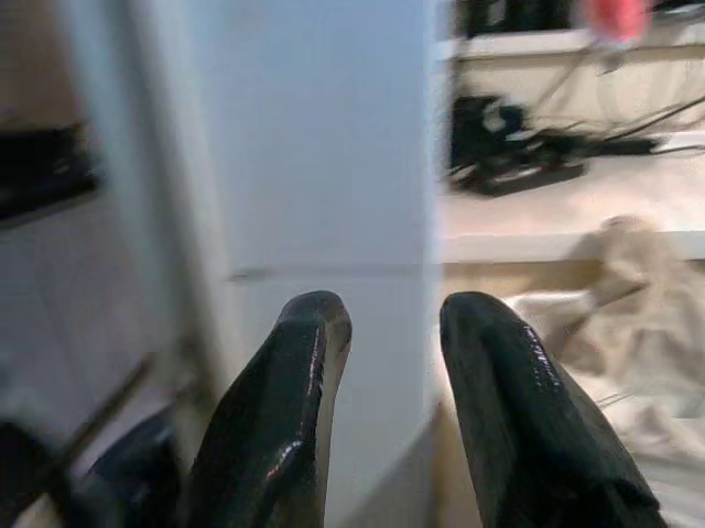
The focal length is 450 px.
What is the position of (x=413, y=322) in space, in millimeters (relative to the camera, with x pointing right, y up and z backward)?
(36, -37, -287)

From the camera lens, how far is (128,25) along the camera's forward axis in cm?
21.3

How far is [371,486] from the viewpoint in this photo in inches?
13.74

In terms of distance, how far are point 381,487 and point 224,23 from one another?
33.2 cm

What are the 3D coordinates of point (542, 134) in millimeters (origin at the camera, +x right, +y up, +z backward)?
(298, 208, -717)

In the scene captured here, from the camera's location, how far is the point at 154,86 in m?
0.22

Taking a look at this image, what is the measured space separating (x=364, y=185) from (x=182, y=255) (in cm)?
11.3

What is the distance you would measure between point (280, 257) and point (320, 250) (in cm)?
2.5

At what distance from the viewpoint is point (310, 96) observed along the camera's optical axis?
232 mm

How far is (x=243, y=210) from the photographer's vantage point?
10.16 inches

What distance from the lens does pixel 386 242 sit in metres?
0.27

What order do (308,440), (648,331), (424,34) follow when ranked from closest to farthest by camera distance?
(308,440)
(424,34)
(648,331)

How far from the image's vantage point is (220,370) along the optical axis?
0.960ft

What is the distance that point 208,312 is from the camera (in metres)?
0.28

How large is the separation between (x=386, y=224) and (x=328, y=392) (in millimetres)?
192

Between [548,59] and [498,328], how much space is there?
892 mm

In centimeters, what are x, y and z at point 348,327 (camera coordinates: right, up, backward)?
(-0.2, -1.4, -9.8)

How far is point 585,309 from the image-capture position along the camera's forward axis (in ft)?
1.54

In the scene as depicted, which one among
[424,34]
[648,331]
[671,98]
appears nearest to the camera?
[424,34]

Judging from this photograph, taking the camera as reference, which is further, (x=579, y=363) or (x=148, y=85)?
(x=579, y=363)

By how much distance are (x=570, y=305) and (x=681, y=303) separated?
0.11 metres

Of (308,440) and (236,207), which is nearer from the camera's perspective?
(308,440)

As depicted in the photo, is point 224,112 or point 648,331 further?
point 648,331
